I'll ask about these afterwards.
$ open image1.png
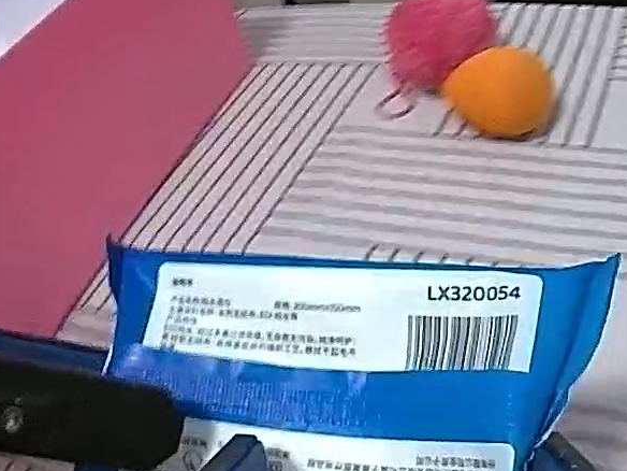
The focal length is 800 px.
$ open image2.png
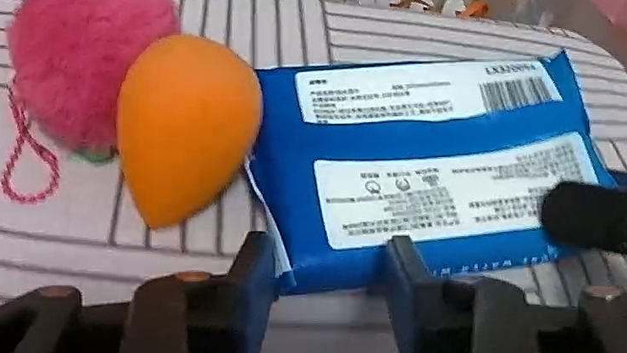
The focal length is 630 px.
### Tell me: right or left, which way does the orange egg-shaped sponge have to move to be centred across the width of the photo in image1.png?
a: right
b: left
b

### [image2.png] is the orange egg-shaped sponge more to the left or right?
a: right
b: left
b

